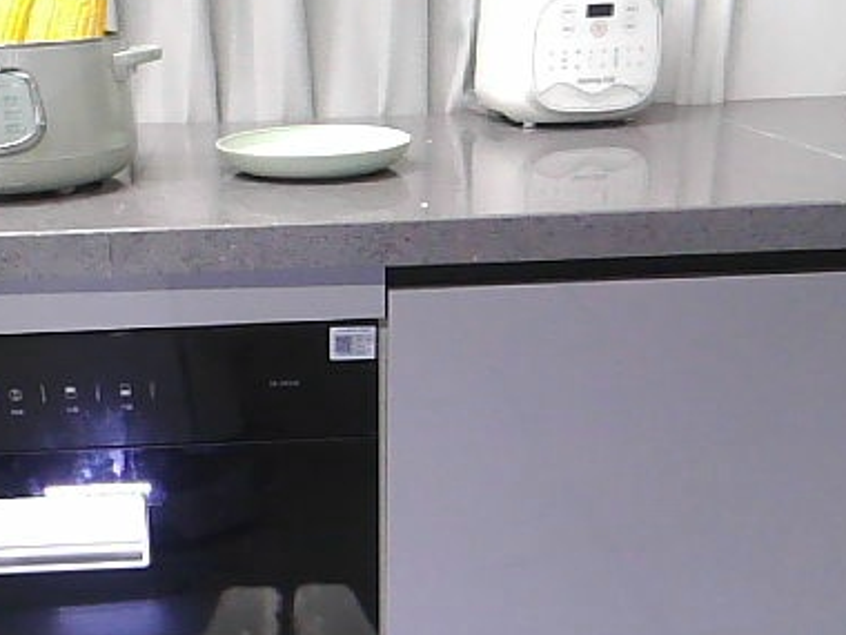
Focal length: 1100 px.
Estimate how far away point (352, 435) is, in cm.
99.7
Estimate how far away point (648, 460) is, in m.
1.004
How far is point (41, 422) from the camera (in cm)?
98.3
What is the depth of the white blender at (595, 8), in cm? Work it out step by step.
True size ≈ 21.6 cm
Edge pixels: (479, 8), (660, 8)
Apparent size = 660 - 479 = 181 px
Distance = focal length × true size / apparent size = 1100 × 21.6 / 181 = 131.3 cm
